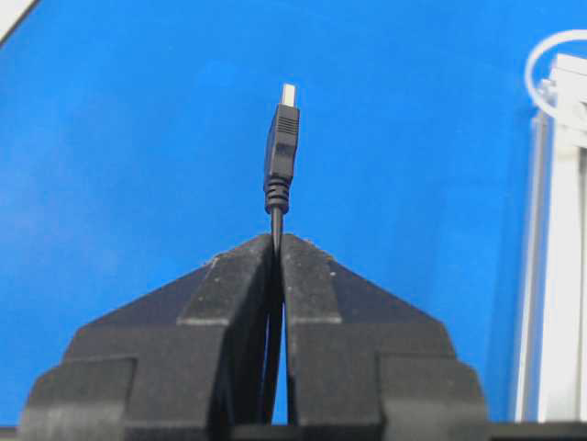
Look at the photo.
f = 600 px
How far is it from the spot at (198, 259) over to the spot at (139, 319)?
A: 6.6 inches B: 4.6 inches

A

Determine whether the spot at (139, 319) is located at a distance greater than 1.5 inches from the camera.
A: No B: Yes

B

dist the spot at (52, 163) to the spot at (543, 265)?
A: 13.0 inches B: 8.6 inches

B

